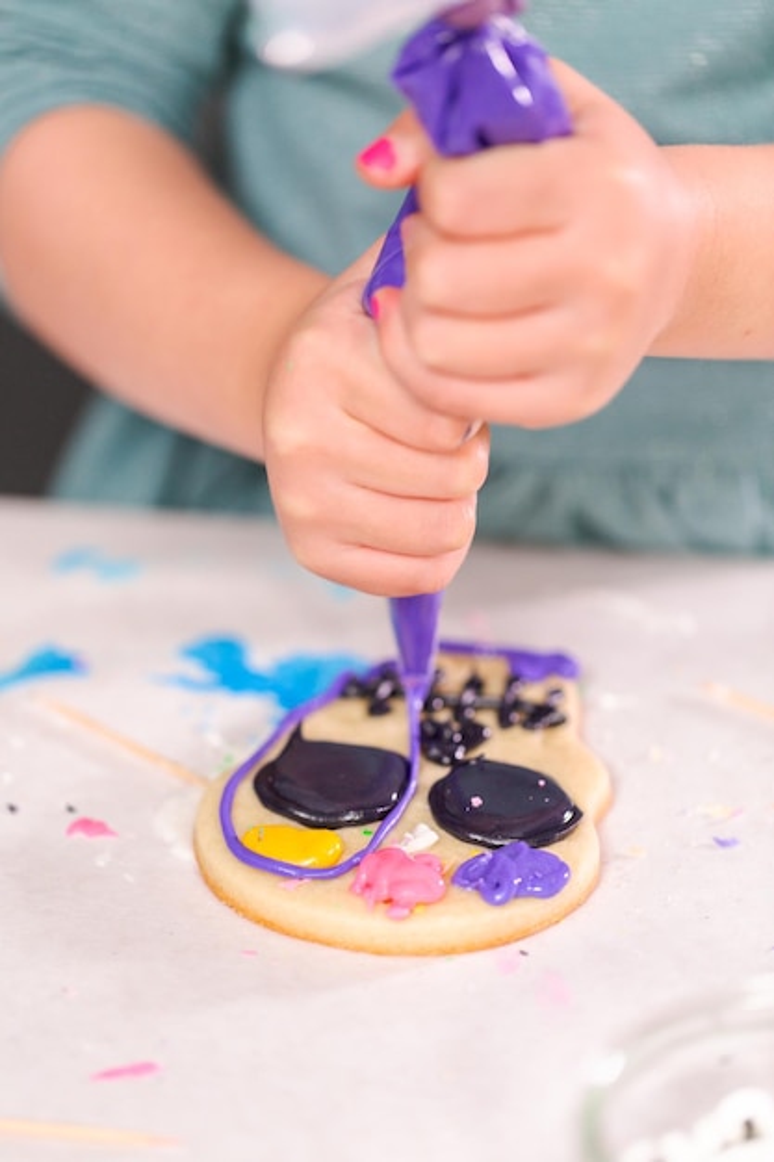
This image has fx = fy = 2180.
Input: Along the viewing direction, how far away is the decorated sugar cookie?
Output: 42.8 cm
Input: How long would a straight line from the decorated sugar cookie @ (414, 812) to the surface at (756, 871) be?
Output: 6.7 cm
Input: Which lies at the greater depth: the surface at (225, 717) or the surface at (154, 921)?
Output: the surface at (225, 717)
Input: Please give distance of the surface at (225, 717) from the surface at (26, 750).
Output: 4.4 cm
